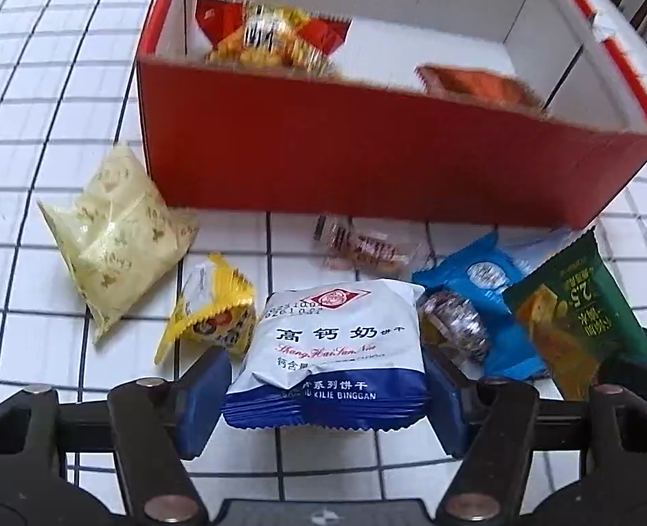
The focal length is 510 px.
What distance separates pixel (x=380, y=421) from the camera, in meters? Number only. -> 0.131
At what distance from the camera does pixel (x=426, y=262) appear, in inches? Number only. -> 11.6
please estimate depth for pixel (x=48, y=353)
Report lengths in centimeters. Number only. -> 22.8
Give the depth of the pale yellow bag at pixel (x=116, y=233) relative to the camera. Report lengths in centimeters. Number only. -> 22.3
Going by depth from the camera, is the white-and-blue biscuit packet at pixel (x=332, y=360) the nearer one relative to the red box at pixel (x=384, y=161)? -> yes
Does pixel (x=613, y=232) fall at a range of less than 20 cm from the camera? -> no
